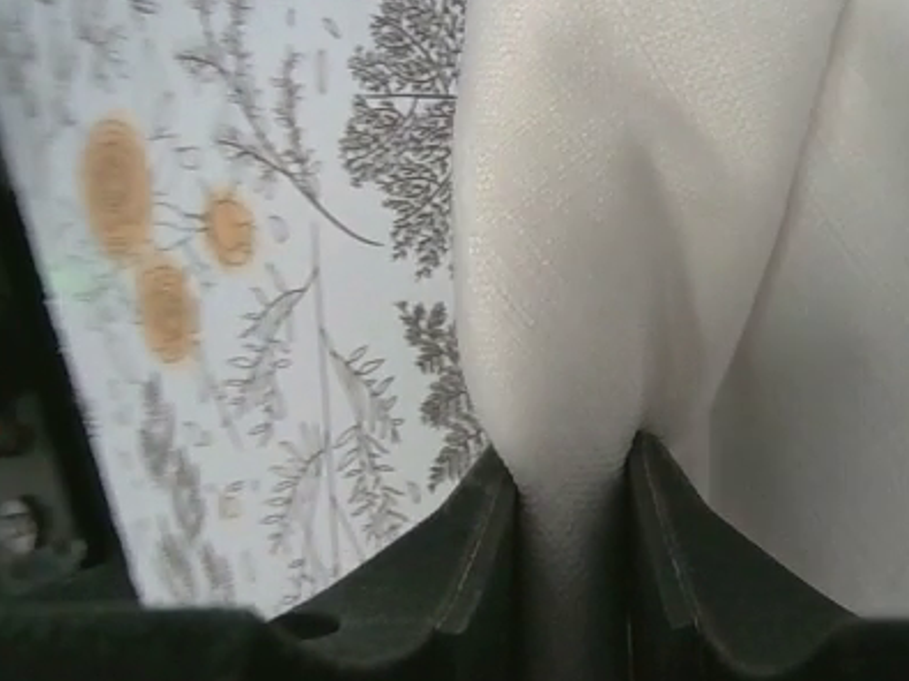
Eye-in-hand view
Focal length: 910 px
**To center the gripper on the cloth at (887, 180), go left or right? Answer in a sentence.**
The lateral correction needed for the cloth at (887, 180) is to the right.

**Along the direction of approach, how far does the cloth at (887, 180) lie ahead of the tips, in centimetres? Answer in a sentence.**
Along where the gripper points, the separation between its tips and the cloth at (887, 180) is 2.1 centimetres.

